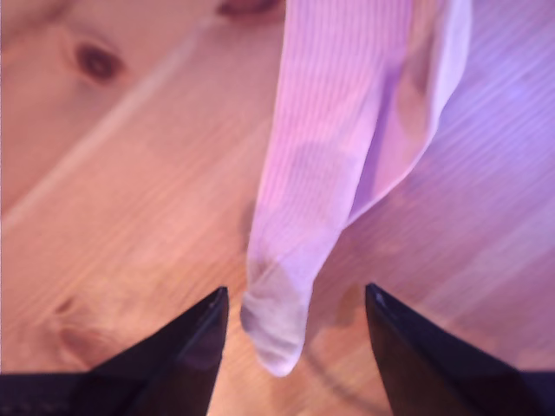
is the point at (133, 282) further away than 10 inches from cam
Answer yes or no.
No

Is the separation between the point at (140, 295) and the camera under 5 inches? Answer yes or no.
No

I want to know how far the point at (335, 120) is from the camera. (Unit: inches)
Approximately 5.7 inches.

